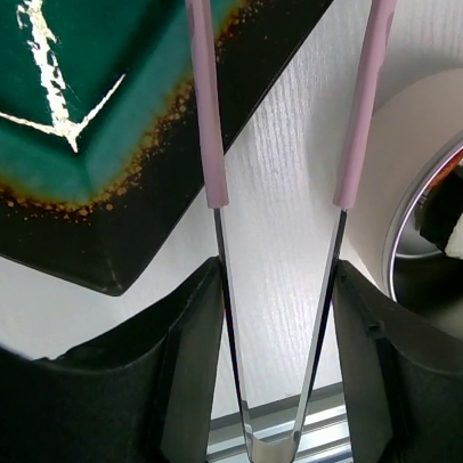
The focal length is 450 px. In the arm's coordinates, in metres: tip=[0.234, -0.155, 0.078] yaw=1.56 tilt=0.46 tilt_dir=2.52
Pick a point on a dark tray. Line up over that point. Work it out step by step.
Dark tray: pixel (86, 214)
Where the gripper would land: (241, 185)
Offset right in the image ≈ -0.067 m
Offset up in the image ≈ 0.002 m
Image right, in the arm's axes = (cos(yaw), sin(yaw)) = (cos(1.56), sin(1.56)) = (0.011, 1.000)
Image up, in the arm's axes = (-sin(yaw), cos(yaw)) = (-1.000, 0.011)
Move = offset right × image right + offset up × image up = -0.067 × (0.011, 1.000) + 0.002 × (-1.000, 0.011) = (-0.003, -0.067) m
Target = tip + move = (0.234, -0.155) + (-0.003, -0.067) = (0.231, -0.222) m
Length of the move = √((-0.003)² + (-0.067)²) = 0.067 m
Lined up already (within 0.02 m)? 0.067 ≥ 0.02, so no
